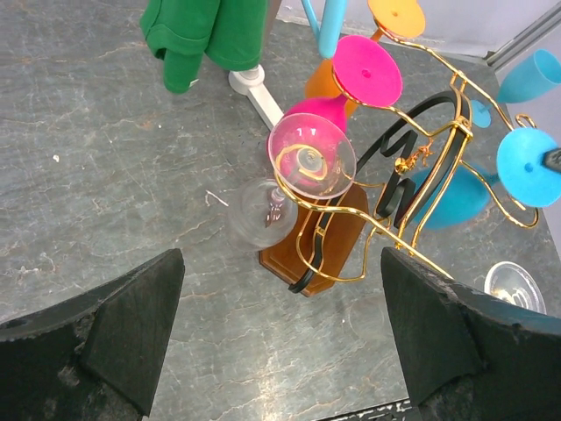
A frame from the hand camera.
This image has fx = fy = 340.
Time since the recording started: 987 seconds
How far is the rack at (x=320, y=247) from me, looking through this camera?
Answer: Maybe 18.6 inches.
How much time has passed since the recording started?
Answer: 987 seconds have passed since the recording started.
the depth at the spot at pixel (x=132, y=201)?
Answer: The spot at pixel (x=132, y=201) sits about 18.4 inches away.
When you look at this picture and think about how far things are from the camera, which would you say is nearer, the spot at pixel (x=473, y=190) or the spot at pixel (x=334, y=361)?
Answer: That would be the spot at pixel (x=473, y=190).
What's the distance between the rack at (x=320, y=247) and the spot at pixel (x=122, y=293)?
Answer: Just about 15.3 inches.
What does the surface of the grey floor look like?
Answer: It is a mottled grey with faint streaks and a few pale specks, a bit like stone.
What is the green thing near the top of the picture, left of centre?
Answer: It is a piece of green fabric that looks like part of a garment or a soft toy.
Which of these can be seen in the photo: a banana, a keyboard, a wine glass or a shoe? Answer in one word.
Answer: Glass
